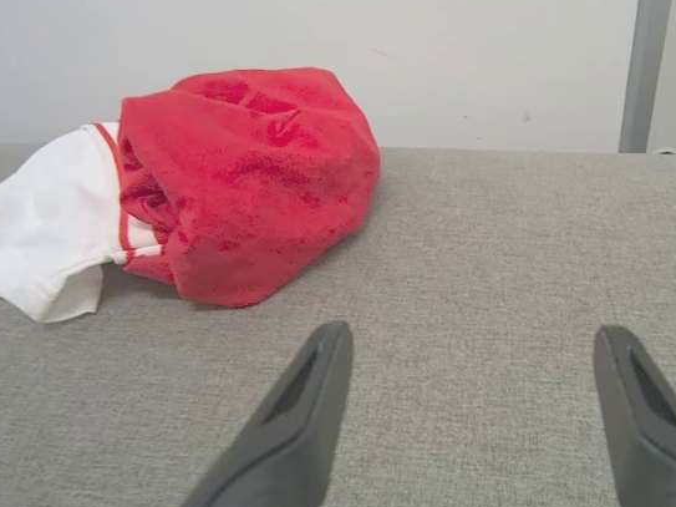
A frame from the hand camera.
For point (x=636, y=426) and point (x=171, y=222), which is farther from the camera? Answer in JSON.
Answer: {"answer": "point (x=171, y=222)"}
For point (x=633, y=202) and point (x=136, y=338), which is farther from the camera? Answer in JSON.
Answer: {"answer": "point (x=633, y=202)"}
For point (x=629, y=198) and point (x=321, y=248), which is farther from the camera? Answer in JSON.
Answer: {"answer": "point (x=629, y=198)"}
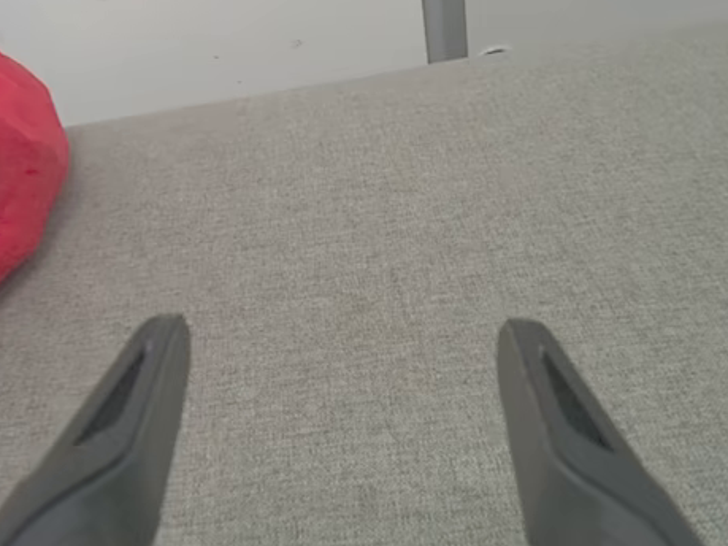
For point (x=635, y=70) and point (x=378, y=348), which is farther from the camera? Answer in JSON.
Answer: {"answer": "point (x=635, y=70)"}
For point (x=51, y=32) and point (x=221, y=269), which is farther from the camera? Answer in JSON.
Answer: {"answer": "point (x=51, y=32)"}
For point (x=118, y=34) and point (x=56, y=497), which is farther from the camera? Answer in JSON.
Answer: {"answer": "point (x=118, y=34)"}
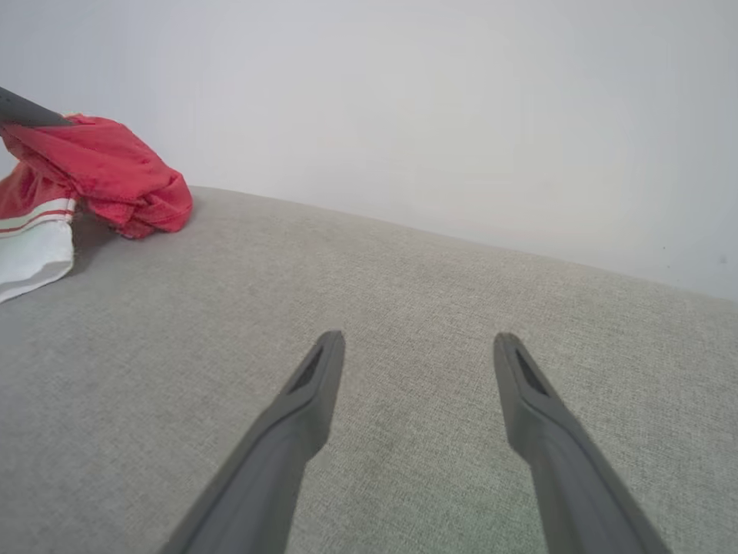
For point (x=410, y=495) and point (x=358, y=110), which is farther from the camera? Answer in JSON.
Answer: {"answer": "point (x=358, y=110)"}
For point (x=260, y=168) and point (x=525, y=442), which is farther from the camera? Answer in JSON.
Answer: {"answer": "point (x=260, y=168)"}
For point (x=198, y=311) and point (x=691, y=128), which is farther from the camera? Answer in JSON.
Answer: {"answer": "point (x=691, y=128)"}
